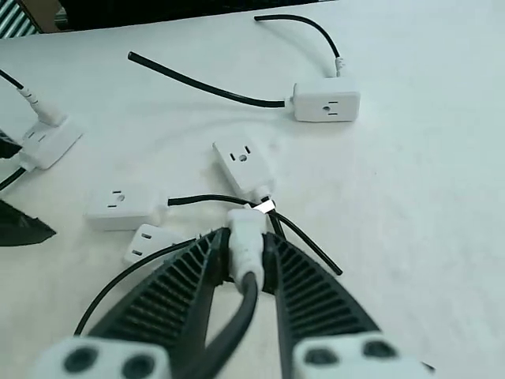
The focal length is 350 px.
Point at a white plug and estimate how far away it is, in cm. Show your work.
Position in the image: (246, 222)
Edges: (229, 250), (263, 249)
Span in the image = √((263 - 229)² + (250 - 249)²) = 34 px
True span ≈ 1.3 cm
Distance from the camera = focal length × true span / span in the image = 350 × 1.3 / 34 = 13.4 cm
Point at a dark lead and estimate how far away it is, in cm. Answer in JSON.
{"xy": [313, 245], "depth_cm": 22.8}
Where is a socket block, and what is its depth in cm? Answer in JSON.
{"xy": [241, 158], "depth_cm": 25.5}
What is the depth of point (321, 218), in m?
0.24
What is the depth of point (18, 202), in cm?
27.7
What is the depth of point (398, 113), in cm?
29.1
